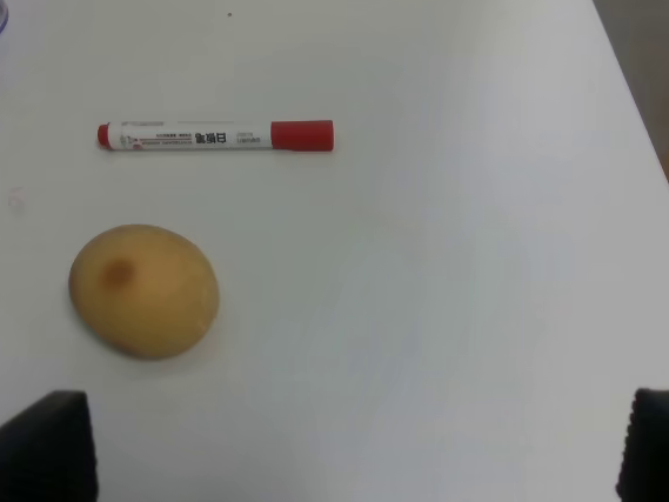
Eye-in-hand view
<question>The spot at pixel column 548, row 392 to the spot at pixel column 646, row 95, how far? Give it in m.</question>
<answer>0.888 meters</answer>
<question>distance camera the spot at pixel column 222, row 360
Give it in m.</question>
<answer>0.370 meters</answer>
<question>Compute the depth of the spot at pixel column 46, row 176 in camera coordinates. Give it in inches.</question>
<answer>17.0 inches</answer>
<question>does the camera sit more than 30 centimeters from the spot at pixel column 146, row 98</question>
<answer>yes</answer>
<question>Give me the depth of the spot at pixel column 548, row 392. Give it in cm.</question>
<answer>35.8 centimeters</answer>
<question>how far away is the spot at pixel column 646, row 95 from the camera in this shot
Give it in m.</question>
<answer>1.102 meters</answer>
